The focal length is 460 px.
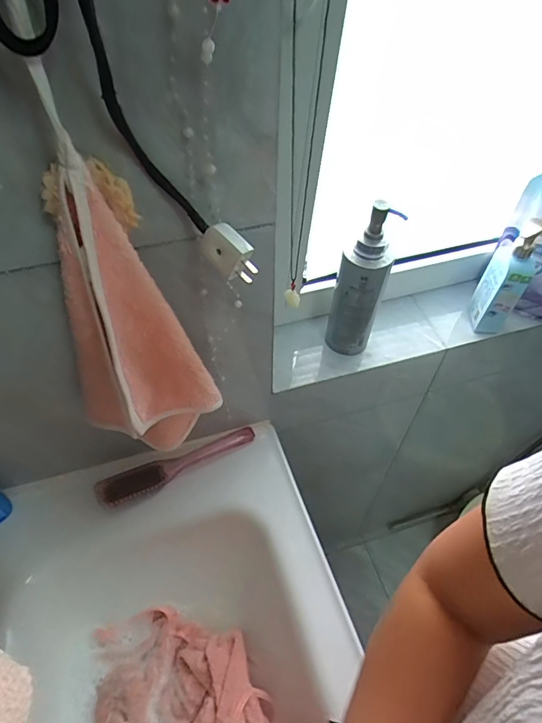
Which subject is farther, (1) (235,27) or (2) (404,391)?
(2) (404,391)

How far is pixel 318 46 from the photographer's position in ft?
1.208

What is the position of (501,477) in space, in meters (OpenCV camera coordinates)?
(0.162, 0.082, 0.320)

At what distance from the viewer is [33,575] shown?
60.9cm

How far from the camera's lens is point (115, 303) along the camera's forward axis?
388 millimetres

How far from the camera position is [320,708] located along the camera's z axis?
49.9 cm

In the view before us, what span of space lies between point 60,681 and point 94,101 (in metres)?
0.664

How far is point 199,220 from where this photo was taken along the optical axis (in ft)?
1.298

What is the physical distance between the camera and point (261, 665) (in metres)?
0.596

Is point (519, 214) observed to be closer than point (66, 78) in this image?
No

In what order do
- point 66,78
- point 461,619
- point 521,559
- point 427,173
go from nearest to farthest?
point 521,559, point 66,78, point 461,619, point 427,173

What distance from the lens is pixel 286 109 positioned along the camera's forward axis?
379mm

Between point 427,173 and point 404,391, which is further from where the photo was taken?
point 404,391

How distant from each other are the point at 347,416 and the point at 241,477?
0.781 ft

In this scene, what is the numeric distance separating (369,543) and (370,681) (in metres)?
1.106

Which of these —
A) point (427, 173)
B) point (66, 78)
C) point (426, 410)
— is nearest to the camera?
point (66, 78)

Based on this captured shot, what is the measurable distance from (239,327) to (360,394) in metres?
0.295

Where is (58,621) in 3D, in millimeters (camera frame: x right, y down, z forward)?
(-288, 353, 607)

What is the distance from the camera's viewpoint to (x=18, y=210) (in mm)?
356

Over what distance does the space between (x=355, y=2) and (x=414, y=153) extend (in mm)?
169

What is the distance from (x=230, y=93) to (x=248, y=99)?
0.016 meters

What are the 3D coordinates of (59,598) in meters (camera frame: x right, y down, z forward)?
(-0.291, 0.327, 0.617)

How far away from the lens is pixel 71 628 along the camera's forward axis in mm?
611
